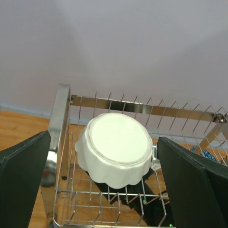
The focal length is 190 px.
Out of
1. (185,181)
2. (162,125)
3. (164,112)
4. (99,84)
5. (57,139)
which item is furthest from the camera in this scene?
(162,125)

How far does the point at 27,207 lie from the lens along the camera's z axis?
108 mm

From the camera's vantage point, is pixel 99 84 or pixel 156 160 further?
pixel 99 84

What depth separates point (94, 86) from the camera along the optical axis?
2.363 ft

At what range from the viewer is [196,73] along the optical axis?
66.3 cm

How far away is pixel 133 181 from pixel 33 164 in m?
0.216

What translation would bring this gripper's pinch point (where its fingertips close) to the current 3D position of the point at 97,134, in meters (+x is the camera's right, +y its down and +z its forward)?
(-0.020, 0.015, 0.156)

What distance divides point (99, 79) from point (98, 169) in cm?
46.7

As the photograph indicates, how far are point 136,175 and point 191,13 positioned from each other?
49.1 cm

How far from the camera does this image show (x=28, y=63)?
0.662 m

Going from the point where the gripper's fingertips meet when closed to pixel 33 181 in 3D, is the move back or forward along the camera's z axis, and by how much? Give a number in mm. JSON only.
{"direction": "back", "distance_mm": 33}

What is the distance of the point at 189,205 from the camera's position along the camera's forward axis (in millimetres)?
95

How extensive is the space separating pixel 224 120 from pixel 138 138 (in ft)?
0.834

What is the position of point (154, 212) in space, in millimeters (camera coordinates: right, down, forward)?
(81, 197, 373)

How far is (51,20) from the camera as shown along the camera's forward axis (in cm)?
56.0

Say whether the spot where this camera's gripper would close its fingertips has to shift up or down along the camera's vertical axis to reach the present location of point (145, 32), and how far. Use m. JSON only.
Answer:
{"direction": "up", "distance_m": 0.269}

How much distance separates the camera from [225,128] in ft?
1.452

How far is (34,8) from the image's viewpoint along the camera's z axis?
0.536 metres

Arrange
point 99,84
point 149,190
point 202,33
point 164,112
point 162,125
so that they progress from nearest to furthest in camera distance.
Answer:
point 149,190, point 164,112, point 202,33, point 99,84, point 162,125

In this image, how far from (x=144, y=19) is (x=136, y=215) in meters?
0.610

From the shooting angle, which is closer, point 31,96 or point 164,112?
point 164,112

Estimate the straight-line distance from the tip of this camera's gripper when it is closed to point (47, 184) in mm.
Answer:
137

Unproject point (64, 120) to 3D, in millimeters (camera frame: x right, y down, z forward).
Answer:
(-77, 10, 289)

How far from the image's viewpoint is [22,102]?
0.792 m

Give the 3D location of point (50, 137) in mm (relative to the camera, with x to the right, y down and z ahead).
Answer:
(-54, 20, 153)

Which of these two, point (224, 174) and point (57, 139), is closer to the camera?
point (224, 174)

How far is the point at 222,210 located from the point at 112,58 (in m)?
0.614
